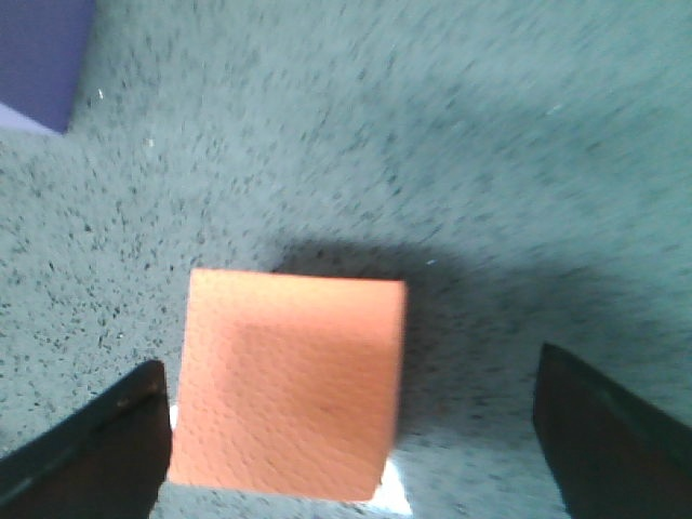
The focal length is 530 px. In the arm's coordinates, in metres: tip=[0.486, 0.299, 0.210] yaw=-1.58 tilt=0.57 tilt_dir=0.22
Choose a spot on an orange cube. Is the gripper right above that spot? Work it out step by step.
Orange cube: at (287, 383)
Where the gripper would land: (369, 386)
Error right in the picture ≈ -0.022 m
Error up in the picture ≈ 0.001 m
Picture right, in the arm's axes = (cos(yaw), sin(yaw)) = (cos(-1.58), sin(-1.58)) = (-0.009, -1.000)
Picture up, in the arm's axes = (-sin(yaw), cos(yaw)) = (1.000, -0.009)
Move = error right · picture right + error up · picture up = -0.022 · (-0.009, -1.000) + 0.001 · (1.000, -0.009) = (0.001, 0.022) m
New position = tip + move = (0.486, 0.299) + (0.001, 0.022) = (0.487, 0.321) m
Distance to move = √(0.001² + 0.022²) = 0.022 m
Lined up (within 0.02 m)? 0.022 ≥ 0.02, so no
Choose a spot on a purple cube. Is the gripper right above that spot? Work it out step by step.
Purple cube: at (38, 61)
Where the gripper would land: (369, 386)
Error right in the picture ≈ -0.123 m
Error up in the picture ≈ 0.118 m
Picture right, in the arm's axes = (cos(yaw), sin(yaw)) = (cos(-1.58), sin(-1.58)) = (-0.009, -1.000)
Picture up, in the arm's axes = (-sin(yaw), cos(yaw)) = (1.000, -0.009)
Move = error right · picture right + error up · picture up = -0.123 · (-0.009, -1.000) + 0.118 · (1.000, -0.009) = (0.119, 0.122) m
New position = tip + move = (0.486, 0.299) + (0.119, 0.122) = (0.605, 0.421) m
Distance to move = √(0.119² + 0.122²) = 0.170 m
Lined up (within 0.02 m)? 0.170 ≥ 0.02, so no
